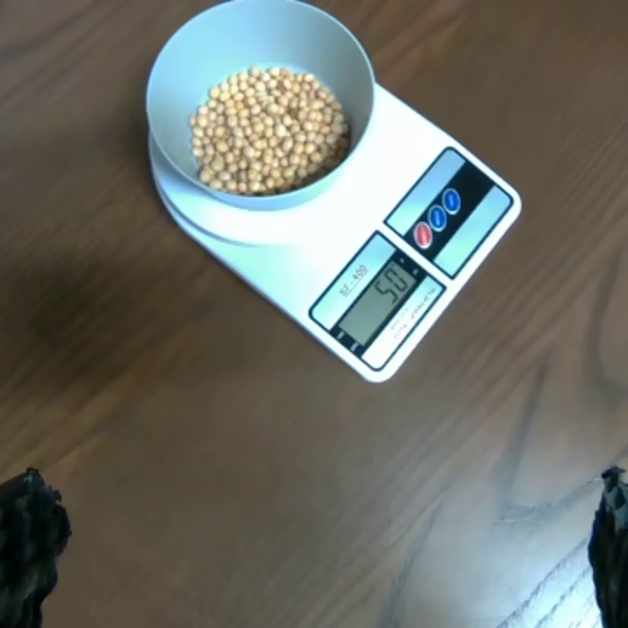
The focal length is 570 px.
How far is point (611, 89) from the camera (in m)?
0.39
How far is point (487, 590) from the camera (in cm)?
32.1
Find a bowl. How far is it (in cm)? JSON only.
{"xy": [264, 34], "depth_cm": 32.6}
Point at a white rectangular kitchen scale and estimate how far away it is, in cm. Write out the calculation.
Location: (360, 259)
Opposite edges: (251, 283), (398, 102)
Span in the image = √((398 − 251)² + (283 − 102)²) = 233 px
Real span ≈ 15.1 cm
Distance = focal length × real span ÷ span in the image = 570 × 15.1 ÷ 233 = 36.9 cm
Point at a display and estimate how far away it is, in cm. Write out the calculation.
Location: (388, 290)
Opposite edges: (351, 334), (404, 270)
Span in the image = √((404 − 351)² + (334 − 270)²) = 83 px
Real span ≈ 5.1 cm
Distance = focal length × real span ÷ span in the image = 570 × 5.1 ÷ 83 = 35.0 cm
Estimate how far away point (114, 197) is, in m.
0.37
